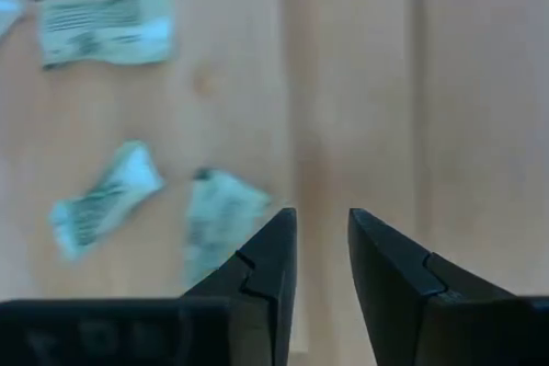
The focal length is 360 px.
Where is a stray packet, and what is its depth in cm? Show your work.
Position in the image: (84, 217)
Endpoints: (57, 241), (151, 159)
Size in the image = √((151 − 57)² + (241 − 159)²) = 125 px
Physical size ≈ 5.2 cm
Depth = focal length × physical size / size in the image = 360 × 5.2 / 125 = 15.0 cm
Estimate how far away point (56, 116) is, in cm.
15.1
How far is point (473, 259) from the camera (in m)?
0.120
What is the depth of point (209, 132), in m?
0.136
